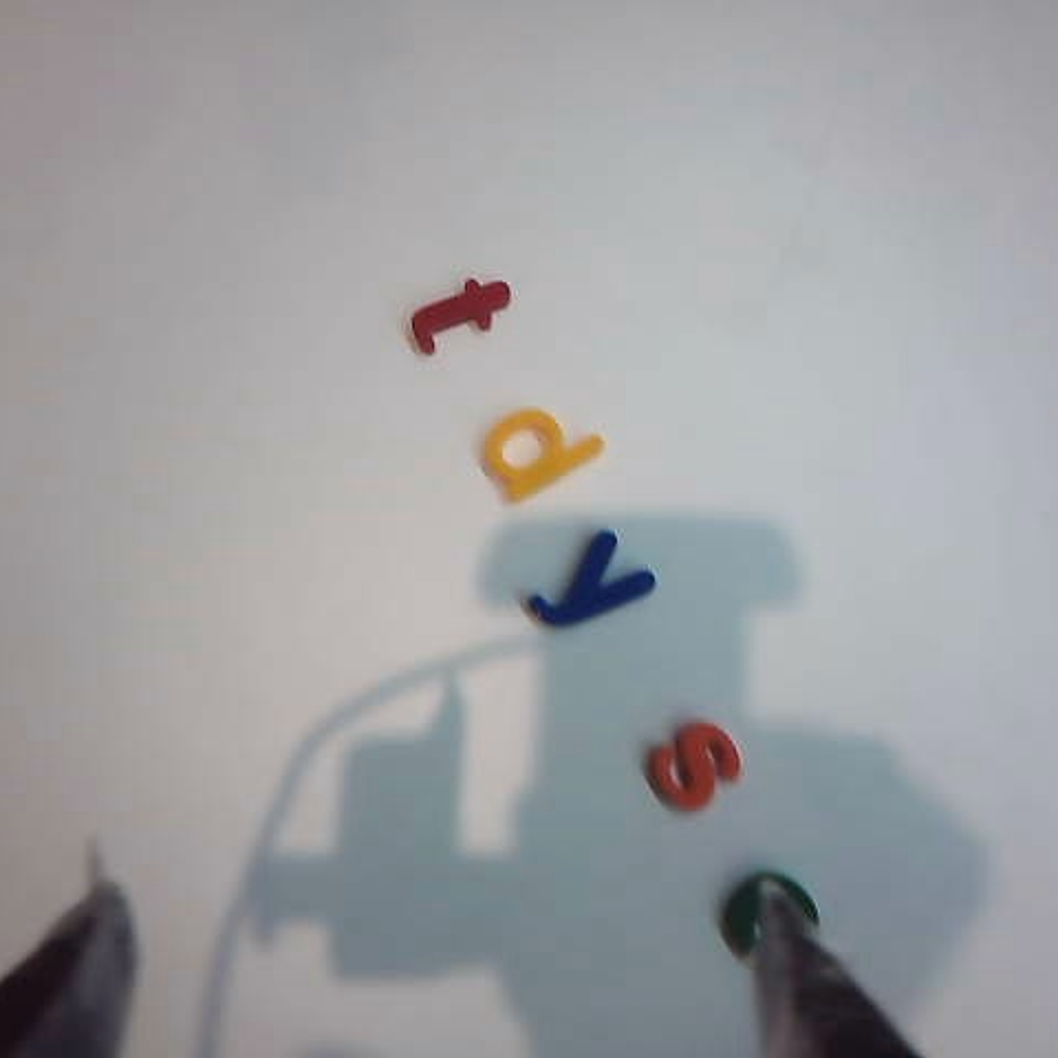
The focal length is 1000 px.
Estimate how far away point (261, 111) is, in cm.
31.0
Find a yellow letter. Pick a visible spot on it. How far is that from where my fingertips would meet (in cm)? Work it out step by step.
Where the fingertips would meet: at (439, 916), depth ≈ 9.6 cm
Yellow letter: at (556, 457), depth ≈ 29.0 cm
Forward = object depth - fingertip depth = 29.0 - 9.6 = 19.4 cm
Right of the fingertips ≈ 1.6 cm
Down from the fingertips ≈ -5.7 cm
Distance = sqrt(forward^2 + right^2 + down^2) = sqrt(19.4^2 + 1.6^2 + (-5.7)^2) = 20.3 cm
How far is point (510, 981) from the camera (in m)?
0.271
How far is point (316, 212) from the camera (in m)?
0.305
